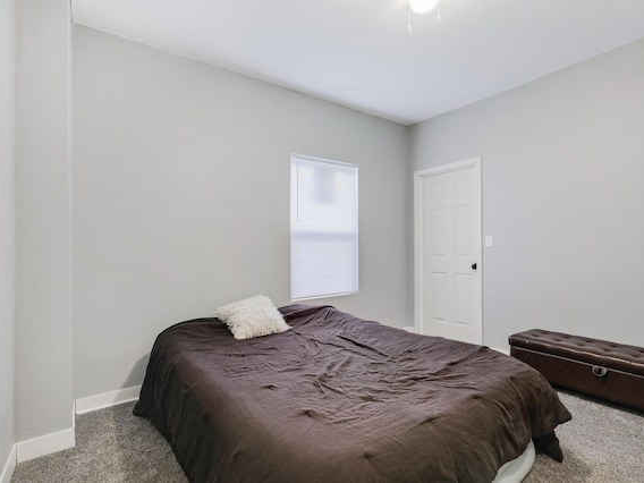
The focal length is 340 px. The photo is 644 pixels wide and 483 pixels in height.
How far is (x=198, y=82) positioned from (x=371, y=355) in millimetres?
2498

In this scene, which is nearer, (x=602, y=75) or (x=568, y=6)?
(x=568, y=6)

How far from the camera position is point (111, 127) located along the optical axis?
2470mm

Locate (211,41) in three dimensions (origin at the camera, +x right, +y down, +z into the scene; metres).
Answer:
(-0.82, -1.48, 2.56)

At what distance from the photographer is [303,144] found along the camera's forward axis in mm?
3431

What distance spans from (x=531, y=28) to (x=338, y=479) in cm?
295

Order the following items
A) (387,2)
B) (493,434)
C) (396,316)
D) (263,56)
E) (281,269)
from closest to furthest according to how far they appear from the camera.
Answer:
(493,434) < (387,2) < (263,56) < (281,269) < (396,316)

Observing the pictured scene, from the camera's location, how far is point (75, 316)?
2.33 meters

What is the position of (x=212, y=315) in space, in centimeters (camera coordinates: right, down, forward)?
(-90, 61, 285)

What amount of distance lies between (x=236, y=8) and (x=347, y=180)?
2005 millimetres

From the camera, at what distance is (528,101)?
322cm

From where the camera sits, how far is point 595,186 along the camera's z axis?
2.80m

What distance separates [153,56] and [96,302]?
187 centimetres

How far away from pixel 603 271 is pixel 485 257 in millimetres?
985

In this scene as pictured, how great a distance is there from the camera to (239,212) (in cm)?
302

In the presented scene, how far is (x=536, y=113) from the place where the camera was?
125 inches

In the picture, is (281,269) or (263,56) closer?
(263,56)

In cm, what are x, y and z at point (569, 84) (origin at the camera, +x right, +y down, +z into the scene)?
(212, -134, 295)

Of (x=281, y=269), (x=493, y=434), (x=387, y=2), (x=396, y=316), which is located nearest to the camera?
(x=493, y=434)

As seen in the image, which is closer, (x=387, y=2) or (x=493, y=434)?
(x=493, y=434)

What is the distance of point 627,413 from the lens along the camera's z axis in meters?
2.24

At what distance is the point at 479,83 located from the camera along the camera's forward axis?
3.23 m

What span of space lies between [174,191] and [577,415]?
3.23 m
